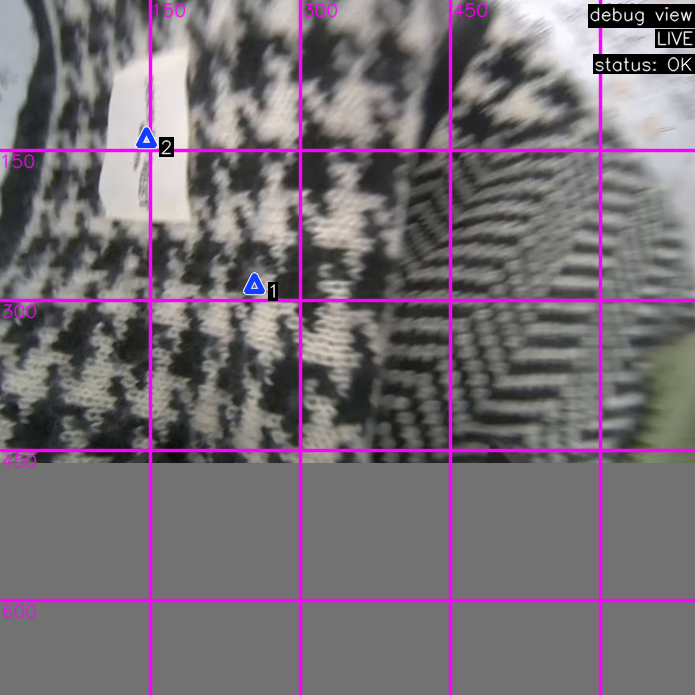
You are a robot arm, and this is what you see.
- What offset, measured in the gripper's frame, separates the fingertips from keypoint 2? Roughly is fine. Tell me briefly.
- 57 mm left, 77 mm up and 51 mm forward to get there.
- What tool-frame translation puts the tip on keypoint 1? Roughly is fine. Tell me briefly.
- You'd move 17 mm left, 48 mm up and 12 mm forward.
